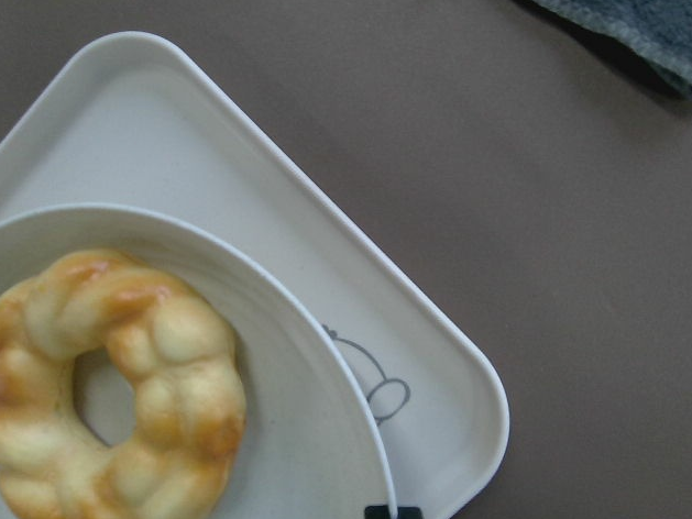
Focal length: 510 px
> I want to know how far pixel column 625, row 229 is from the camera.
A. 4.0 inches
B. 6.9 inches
B
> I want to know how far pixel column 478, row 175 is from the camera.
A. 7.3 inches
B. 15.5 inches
A
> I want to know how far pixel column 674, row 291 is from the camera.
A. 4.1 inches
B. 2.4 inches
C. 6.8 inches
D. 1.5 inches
C
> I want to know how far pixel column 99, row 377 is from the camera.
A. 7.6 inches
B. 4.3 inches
A
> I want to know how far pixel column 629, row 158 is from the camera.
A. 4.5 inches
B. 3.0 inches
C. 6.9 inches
C
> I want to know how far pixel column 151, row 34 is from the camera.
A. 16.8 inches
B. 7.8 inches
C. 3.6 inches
B
